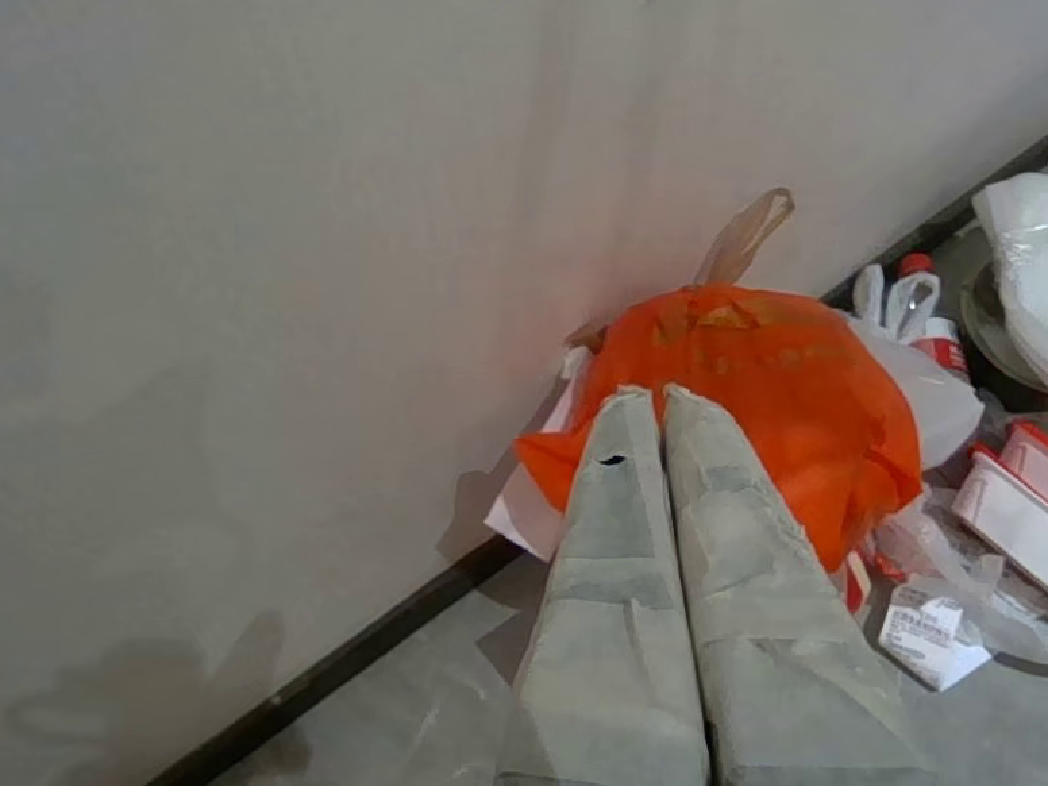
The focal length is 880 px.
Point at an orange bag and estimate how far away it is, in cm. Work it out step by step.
Location: (762, 350)
Endpoints: (635, 306), (846, 553)
Size in pixels = sqrt((846 - 635)^2 + (553 - 306)^2) = 325 px
Real size: about 20.0 cm
Depth = focal length * real size / size in pixels = 880 * 20.0 / 325 = 54.2 cm
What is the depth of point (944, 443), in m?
0.627
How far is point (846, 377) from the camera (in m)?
0.518
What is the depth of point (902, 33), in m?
0.594
